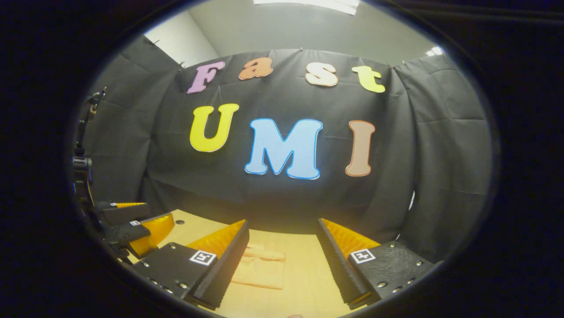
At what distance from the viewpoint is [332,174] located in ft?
2.06

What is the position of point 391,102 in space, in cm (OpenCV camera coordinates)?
(67.0, -42.2, 58.3)

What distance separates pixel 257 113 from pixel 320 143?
0.35 metres

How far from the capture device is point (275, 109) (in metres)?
0.66

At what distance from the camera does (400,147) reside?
57.1 cm

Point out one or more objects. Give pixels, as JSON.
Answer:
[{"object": "shirt", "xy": [260, 269]}]

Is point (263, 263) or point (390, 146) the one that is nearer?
point (263, 263)

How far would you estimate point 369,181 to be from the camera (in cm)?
62.2

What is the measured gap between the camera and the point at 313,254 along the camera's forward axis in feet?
1.59

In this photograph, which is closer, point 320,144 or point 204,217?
point 320,144

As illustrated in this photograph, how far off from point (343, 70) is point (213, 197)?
114.5 centimetres

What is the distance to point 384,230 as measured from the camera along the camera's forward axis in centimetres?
54.2

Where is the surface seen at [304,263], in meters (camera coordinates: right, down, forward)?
(0.088, 0.450, 0.416)

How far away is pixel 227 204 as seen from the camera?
26.60 inches

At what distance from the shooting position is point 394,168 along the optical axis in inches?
22.65

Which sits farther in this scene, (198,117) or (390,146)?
(198,117)

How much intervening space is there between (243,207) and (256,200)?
0.306 feet

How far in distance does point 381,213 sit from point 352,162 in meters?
0.38
